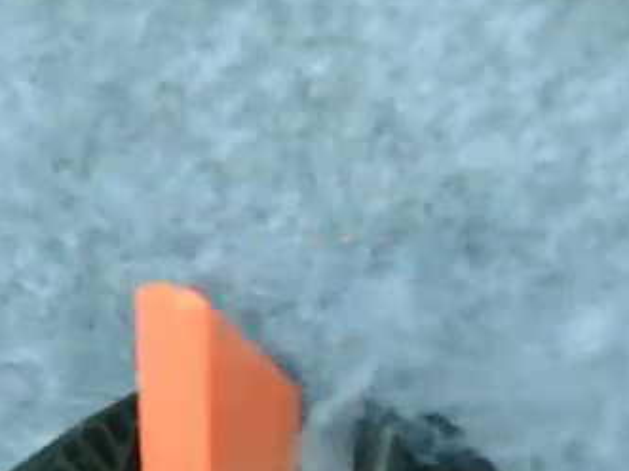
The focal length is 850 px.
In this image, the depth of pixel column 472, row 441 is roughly 118 millimetres.
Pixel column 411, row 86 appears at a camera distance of 96 millimetres.
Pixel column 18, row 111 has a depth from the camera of 93 millimetres.
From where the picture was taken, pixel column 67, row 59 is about 91 millimetres away.
